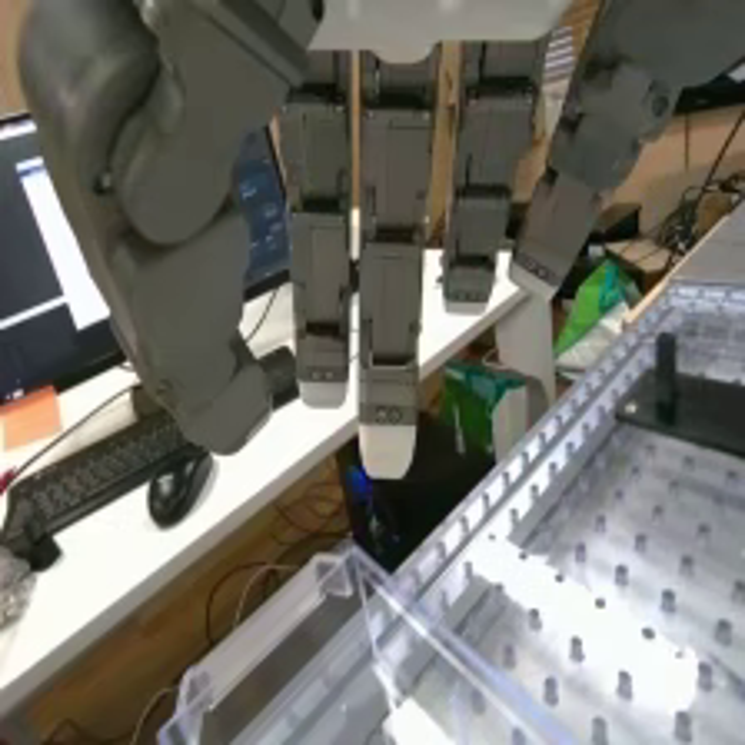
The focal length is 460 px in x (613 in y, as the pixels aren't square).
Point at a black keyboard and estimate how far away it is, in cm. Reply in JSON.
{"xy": [58, 493], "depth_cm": 62.9}
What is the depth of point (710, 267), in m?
0.556
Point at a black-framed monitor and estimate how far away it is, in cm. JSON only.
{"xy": [54, 330], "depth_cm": 73.3}
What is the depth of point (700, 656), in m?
0.221
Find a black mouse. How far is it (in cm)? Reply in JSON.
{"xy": [177, 487], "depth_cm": 54.3}
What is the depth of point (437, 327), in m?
0.785
